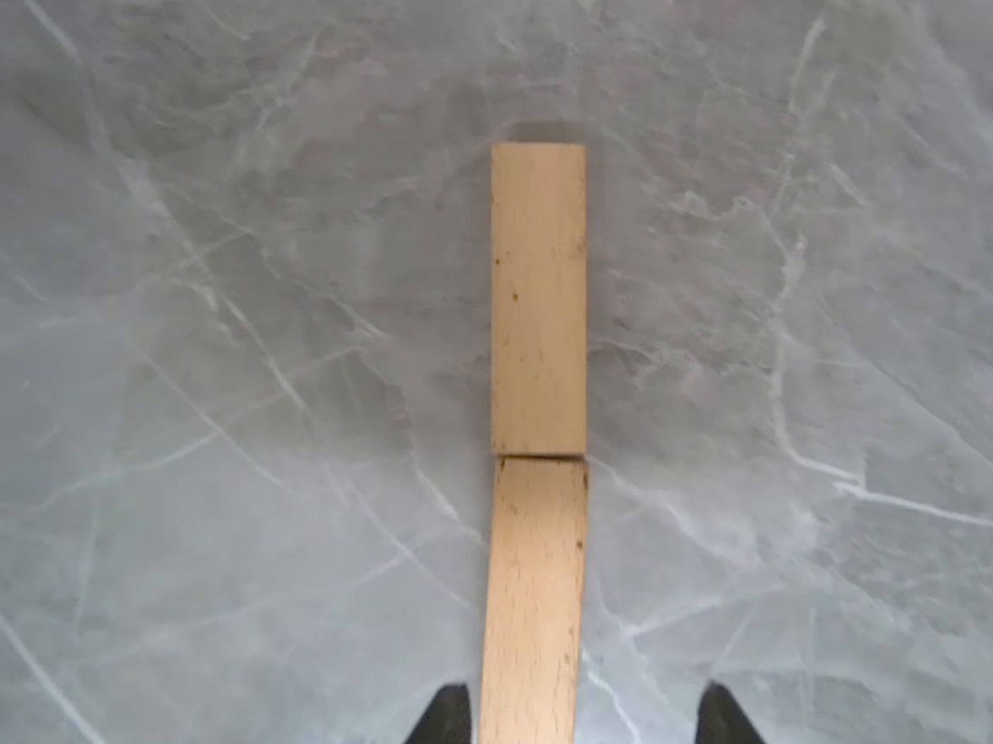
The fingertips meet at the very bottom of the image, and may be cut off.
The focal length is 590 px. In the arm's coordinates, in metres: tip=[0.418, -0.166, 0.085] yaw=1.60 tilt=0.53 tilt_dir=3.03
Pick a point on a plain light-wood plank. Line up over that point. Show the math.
Plain light-wood plank: pixel (540, 516)
Spot straight below the gripper: (562, 615)
Gap right in the picture ≈ -0.005 m
Gap up in the picture ≈ 0.024 m
Picture right, in the arm's axes = (cos(yaw), sin(yaw)) = (cos(1.60), sin(1.60)) = (-0.029, 1.000)
Picture up, in the arm's axes = (-sin(yaw), cos(yaw)) = (-1.000, -0.029)
Move = gap right × picture right + gap up × picture up = -0.005 × (-0.029, 1.000) + 0.024 × (-1.000, -0.029) = (-0.024, -0.006) m
New position = tip + move = (0.418, -0.166) + (-0.024, -0.006) = (0.394, -0.172) m
Length of the move = √((-0.024)² + (-0.006)²) = 0.025 m
Lined up before the move (within 0.02 m)? 0.025 ≥ 0.02, so no
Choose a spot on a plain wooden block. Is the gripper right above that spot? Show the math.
Plain wooden block: pixel (540, 246)
Spot straight below the gripper: (562, 615)
Gap right in the picture ≈ -0.005 m
Gap up in the picture ≈ 0.088 m
Picture right, in the arm's axes = (cos(yaw), sin(yaw)) = (cos(1.60), sin(1.60)) = (-0.029, 1.000)
Picture up, in the arm's axes = (-sin(yaw), cos(yaw)) = (-1.000, -0.029)
Move = gap right × picture right + gap up × picture up = -0.005 × (-0.029, 1.000) + 0.088 × (-1.000, -0.029) = (-0.088, -0.008) m
New position = tip + move = (0.418, -0.166) + (-0.088, -0.008) = (0.330, -0.174) m
Length of the move = √((-0.088)² + (-0.008)²) = 0.088 m
Lined up (within 0.02 m)? 0.088 ≥ 0.02, so no
